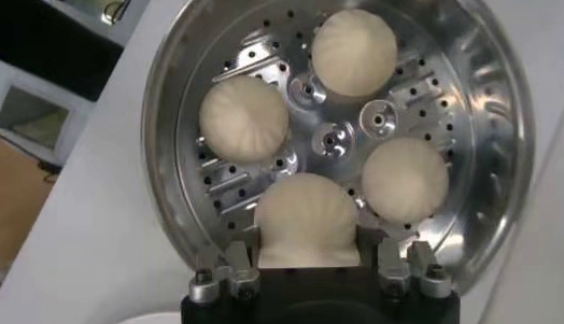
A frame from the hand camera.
What's the depth to the steamer @ (x=492, y=149)?
(A) 30.0 centimetres (B) 15.4 centimetres
(A)
Which is closer: the surface at (x=370, y=244), the surface at (x=112, y=13)?
(A) the surface at (x=112, y=13) (B) the surface at (x=370, y=244)
(B)
How much distance separates the camera from the surface at (x=343, y=9)?
(A) 71.7 centimetres (B) 33.1 centimetres (C) 7.0 centimetres (D) 15.2 centimetres
(B)
How far back is the surface at (x=305, y=136) relative to the surface at (x=353, y=249), as seen by the camera?
(A) 11.0 centimetres (B) 5.8 centimetres (C) 20.7 centimetres
(A)
